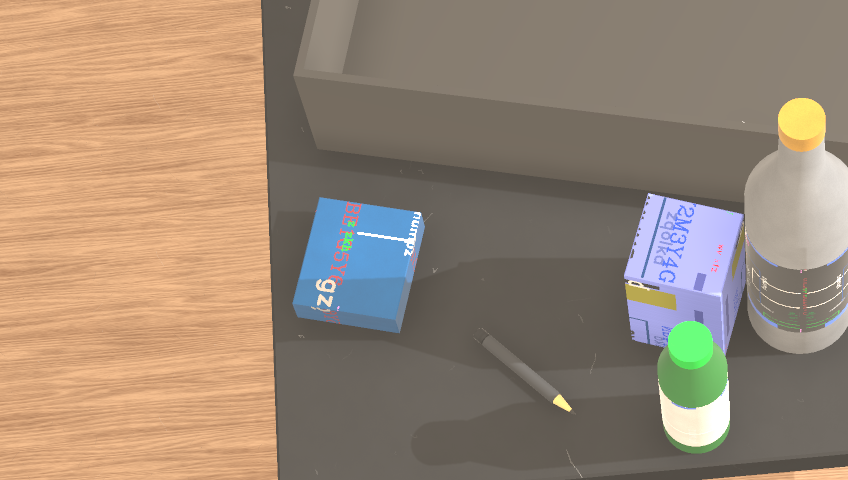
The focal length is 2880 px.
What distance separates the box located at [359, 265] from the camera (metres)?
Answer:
about 2.13 meters
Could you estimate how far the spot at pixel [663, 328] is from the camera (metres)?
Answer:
about 2.07 meters
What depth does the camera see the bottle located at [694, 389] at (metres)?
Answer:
about 1.96 meters
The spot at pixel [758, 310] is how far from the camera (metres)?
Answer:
about 2.06 meters
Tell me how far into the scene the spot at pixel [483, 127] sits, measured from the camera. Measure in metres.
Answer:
about 2.11 meters
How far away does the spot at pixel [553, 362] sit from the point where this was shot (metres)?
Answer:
about 2.11 meters
